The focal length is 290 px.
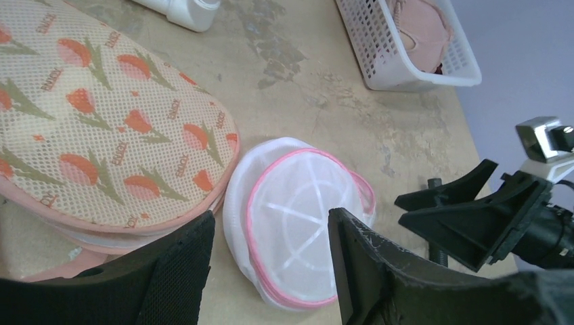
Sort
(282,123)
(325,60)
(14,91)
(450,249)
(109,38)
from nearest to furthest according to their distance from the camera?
(14,91) → (109,38) → (450,249) → (282,123) → (325,60)

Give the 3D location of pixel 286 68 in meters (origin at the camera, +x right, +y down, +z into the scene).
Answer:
(-0.007, -0.141, 0.424)

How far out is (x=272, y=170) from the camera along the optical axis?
293 mm

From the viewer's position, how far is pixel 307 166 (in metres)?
0.307

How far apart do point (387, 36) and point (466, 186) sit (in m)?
0.244

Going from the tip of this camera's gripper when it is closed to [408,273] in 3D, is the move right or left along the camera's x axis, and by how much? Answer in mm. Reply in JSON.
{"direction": "right", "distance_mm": 36}

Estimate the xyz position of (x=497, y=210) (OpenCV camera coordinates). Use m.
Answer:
(0.187, 0.041, 0.260)

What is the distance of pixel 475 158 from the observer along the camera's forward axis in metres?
0.673

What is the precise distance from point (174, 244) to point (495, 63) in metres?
0.827

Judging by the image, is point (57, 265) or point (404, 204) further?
point (404, 204)

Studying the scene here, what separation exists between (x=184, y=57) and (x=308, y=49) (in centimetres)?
20.7

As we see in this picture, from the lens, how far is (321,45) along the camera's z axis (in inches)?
19.11

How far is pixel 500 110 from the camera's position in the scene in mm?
672

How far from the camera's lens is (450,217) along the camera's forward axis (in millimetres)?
278

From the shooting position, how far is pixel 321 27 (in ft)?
1.641

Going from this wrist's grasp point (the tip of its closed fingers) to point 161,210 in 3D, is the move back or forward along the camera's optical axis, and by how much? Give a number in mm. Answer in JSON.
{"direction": "forward", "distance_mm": 98}

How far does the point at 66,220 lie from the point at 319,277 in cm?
21.4

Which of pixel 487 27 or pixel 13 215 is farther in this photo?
pixel 487 27

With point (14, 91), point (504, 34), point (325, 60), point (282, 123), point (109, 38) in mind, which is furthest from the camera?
point (504, 34)

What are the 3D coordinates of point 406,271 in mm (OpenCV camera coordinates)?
(29, 26, 72)

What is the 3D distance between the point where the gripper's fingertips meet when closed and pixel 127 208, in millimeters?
145

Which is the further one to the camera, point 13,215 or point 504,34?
point 504,34

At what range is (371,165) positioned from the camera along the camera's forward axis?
1.516 ft

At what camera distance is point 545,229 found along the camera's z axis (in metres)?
0.272

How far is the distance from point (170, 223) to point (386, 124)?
40.4 centimetres

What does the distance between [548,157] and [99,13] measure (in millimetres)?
465

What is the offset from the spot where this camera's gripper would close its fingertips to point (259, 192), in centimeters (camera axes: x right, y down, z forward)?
(-2.3, 0.2, 13.4)
